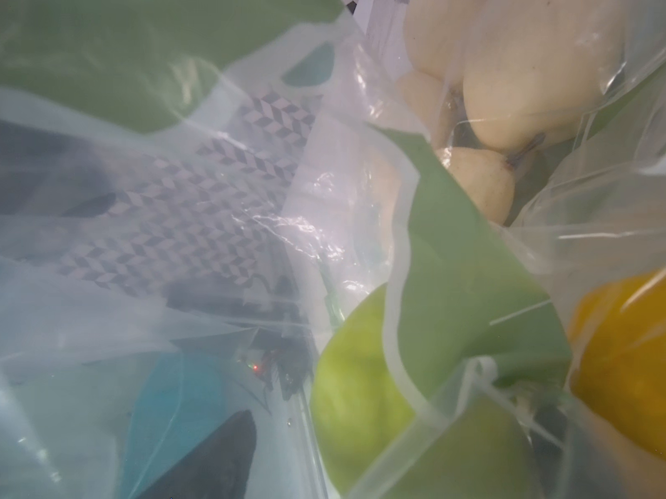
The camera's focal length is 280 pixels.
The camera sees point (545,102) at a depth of 0.116 metres.
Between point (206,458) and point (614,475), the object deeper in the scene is point (206,458).
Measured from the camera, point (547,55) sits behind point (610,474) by 0.056 metres.
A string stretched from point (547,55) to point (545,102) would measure 0.017 metres.
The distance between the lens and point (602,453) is 0.057 metres.
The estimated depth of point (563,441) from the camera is 0.063 metres.
